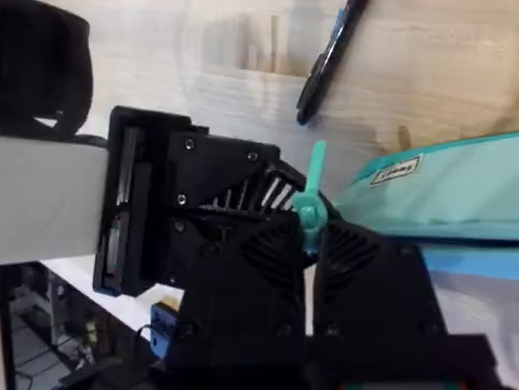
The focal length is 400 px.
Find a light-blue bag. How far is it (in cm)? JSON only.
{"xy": [518, 205], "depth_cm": 17.9}
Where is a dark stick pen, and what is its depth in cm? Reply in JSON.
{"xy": [316, 88], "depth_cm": 30.5}
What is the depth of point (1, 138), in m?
0.16
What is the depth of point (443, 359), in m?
0.10
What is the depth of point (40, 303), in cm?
413.8
